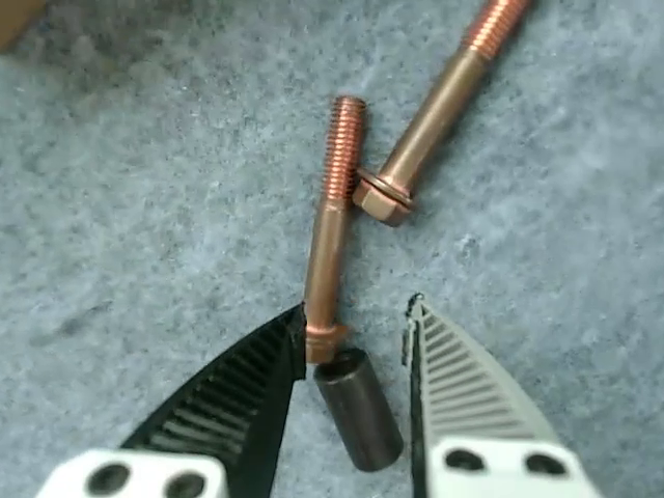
Q1. Is the separation between the loose black sleeve near (358, 419) and the camera under 0.3 meters? Write 1 for yes and 0 for no.
A1. 1

Q2. The point at (14, 265) vs the point at (496, 447): how much deeper into the scene is the first? Use m. Tell me briefly.
A2. Roughly 0.079 meters.

Q3. Tell me the distance between the point at (63, 193) and the loose black sleeve near (358, 419). Use m. Tell me briefly.
A3. Somewhere around 0.113 meters.

Q4. Along the viewing direction, how far away is the point at (608, 147)? Use m. Tell me briefly.
A4. Looks like 0.127 meters.

Q5. Would you say the point at (232, 135) sits under 0.09 meters away from the camera? Write 1 for yes and 0 for no.
A5. 0

Q6. Depth to the point at (164, 198), please. Use m. Tell me briefly.
A6. Close to 0.142 meters.

Q7. Need depth of the point at (562, 342) from the camera. Use m. Tell me briefly.
A7. I'd estimate 0.143 meters.

